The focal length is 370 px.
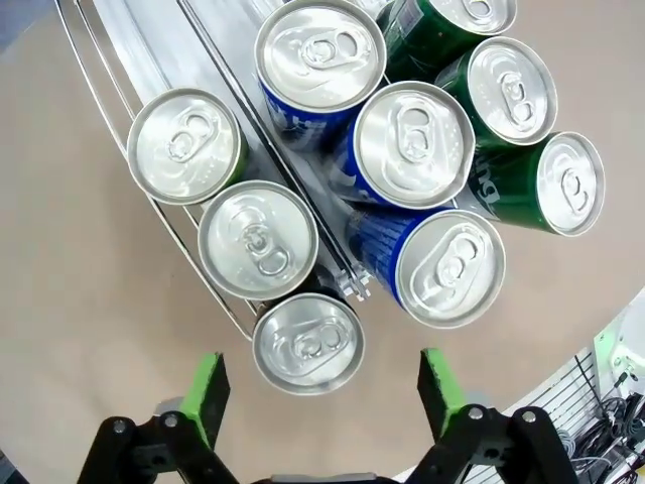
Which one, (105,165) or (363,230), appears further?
(105,165)

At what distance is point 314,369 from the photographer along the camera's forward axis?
0.547 ft

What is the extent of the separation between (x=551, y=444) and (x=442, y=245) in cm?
9.0

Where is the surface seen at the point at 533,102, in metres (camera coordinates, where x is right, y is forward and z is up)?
(0.098, 0.141, 0.066)

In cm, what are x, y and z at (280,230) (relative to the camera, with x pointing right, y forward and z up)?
(-1.9, 15.5, 0.6)

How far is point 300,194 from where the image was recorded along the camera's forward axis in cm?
27.0

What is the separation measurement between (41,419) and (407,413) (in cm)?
40.1

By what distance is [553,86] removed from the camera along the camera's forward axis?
0.137 meters

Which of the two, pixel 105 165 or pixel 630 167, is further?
pixel 630 167

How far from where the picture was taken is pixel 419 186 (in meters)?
0.141

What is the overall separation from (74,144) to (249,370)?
0.249m

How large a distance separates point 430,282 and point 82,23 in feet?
1.154

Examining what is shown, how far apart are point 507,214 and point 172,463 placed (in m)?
0.189

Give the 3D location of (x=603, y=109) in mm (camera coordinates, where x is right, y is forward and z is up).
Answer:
(308, 295, 149)

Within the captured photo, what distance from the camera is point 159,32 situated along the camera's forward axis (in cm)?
24.0

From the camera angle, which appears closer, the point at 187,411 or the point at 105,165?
the point at 187,411

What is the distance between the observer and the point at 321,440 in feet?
1.030

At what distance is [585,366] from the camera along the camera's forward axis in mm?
501

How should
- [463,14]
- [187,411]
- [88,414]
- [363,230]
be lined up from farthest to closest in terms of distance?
[88,414] → [363,230] → [463,14] → [187,411]

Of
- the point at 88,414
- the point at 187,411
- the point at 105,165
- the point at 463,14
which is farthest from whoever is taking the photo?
the point at 88,414

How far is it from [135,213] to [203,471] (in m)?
0.240

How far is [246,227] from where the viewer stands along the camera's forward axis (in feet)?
0.503

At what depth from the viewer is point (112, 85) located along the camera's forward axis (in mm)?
246
